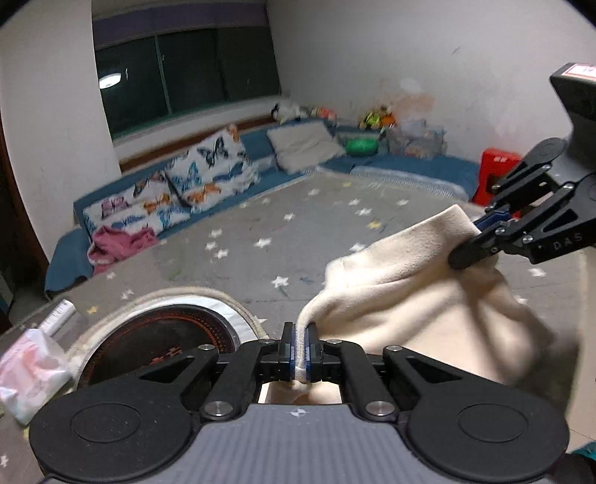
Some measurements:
From where the camera stands, is the point at (453,136) or the point at (344,78) closer? Reply in plain English.
Should be the point at (453,136).
The point at (301,98): how much farther than the point at (266,162) in metres? Reply in plain English.
The point at (301,98) is farther by 0.62 m.
How far away from the viewer does the point at (487,164) sit in metres? Reply in plain English.
Roughly 1.41 m from the viewpoint.
